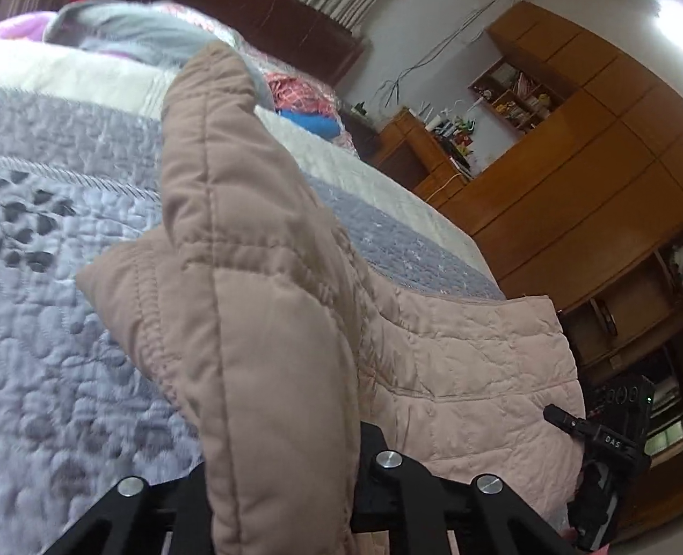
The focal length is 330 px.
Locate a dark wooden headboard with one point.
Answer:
(255,6)

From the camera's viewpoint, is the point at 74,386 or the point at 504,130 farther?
the point at 504,130

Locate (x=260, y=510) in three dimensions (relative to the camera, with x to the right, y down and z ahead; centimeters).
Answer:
(-1.5, 4.6, 5.2)

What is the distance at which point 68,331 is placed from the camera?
15.7cm

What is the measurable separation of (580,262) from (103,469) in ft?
6.425

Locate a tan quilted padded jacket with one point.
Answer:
(459, 360)

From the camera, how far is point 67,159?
21.8 cm

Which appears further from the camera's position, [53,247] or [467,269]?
[467,269]

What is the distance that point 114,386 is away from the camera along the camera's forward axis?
16.2 cm

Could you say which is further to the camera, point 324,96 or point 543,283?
point 324,96

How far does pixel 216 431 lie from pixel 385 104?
3165 mm

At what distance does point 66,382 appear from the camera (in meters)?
0.139

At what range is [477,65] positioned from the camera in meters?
2.505

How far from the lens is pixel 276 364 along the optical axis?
2.65 inches

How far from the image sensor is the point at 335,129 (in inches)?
59.60

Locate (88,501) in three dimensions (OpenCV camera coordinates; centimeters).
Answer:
(-13.8, 12.2, 10.9)

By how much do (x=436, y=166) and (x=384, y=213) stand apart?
81.05 inches

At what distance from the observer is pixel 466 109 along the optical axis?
282.9 cm

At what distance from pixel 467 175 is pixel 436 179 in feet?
0.822
